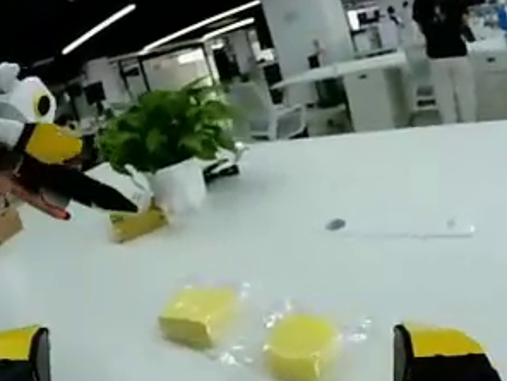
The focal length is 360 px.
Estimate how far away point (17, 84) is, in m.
0.322
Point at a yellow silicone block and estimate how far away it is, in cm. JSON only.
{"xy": [305, 342], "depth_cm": 34.4}
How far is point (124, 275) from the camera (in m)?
0.689
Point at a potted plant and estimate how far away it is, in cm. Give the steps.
Pixel: (175, 127)
Edges: (145, 174), (215, 89)
Size in pixels = √((215 − 145)² + (174 − 89)²) = 110 px
Real size ≈ 28.9 cm
Depth = focal length × real size / size in pixels = 360 × 28.9 / 110 = 94.6 cm
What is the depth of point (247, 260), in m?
0.619
